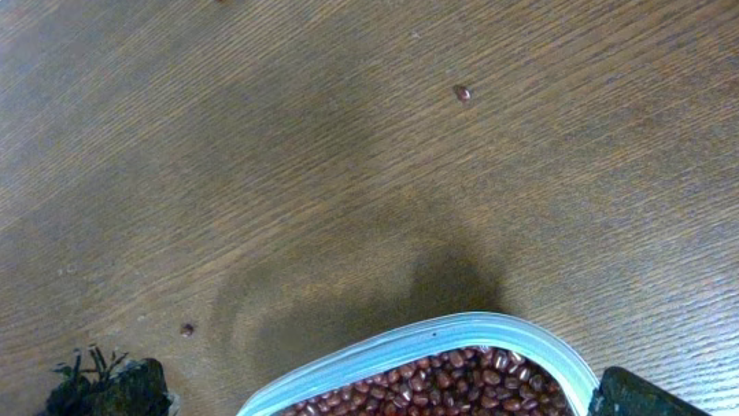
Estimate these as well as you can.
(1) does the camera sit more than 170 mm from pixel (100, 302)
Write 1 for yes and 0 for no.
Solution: 1
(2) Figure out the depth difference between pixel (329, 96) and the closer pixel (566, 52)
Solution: 39 mm
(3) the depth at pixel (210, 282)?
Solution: 279 mm
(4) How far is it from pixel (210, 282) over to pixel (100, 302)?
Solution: 91 mm
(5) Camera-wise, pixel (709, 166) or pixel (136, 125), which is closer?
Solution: pixel (709, 166)
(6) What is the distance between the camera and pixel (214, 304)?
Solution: 278 mm
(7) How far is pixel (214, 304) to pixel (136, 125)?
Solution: 128 mm
